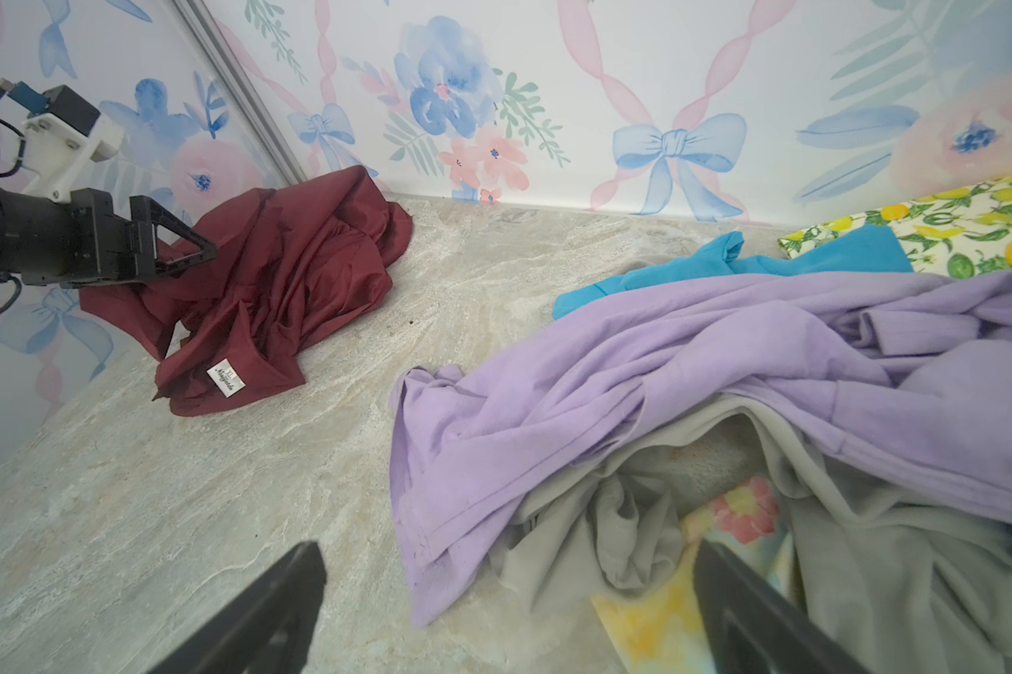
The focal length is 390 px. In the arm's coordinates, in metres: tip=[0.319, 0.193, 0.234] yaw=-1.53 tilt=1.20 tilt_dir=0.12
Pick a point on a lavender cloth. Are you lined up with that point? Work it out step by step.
Lavender cloth: at (935, 378)
Going straight down, the gripper lands at: (570, 657)
Error right in the picture ~ 0.208 m
Error up in the picture ~ 0.095 m
Picture right, in the arm's axes = (cos(yaw), sin(yaw)) = (cos(-1.53), sin(-1.53)) = (0.041, -0.999)
Picture up, in the arm's axes = (-sin(yaw), cos(yaw)) = (0.999, 0.041)
Move = error right * picture right + error up * picture up = 0.208 * (0.041, -0.999) + 0.095 * (0.999, 0.041) = (0.103, -0.204) m
New position = tip + move = (0.319, 0.193) + (0.103, -0.204) = (0.422, -0.011) m
Length of the move = sqrt(0.103**2 + (-0.204)**2) = 0.229 m
Lined up (within 0.02 m)? 0.229 >= 0.02, so no
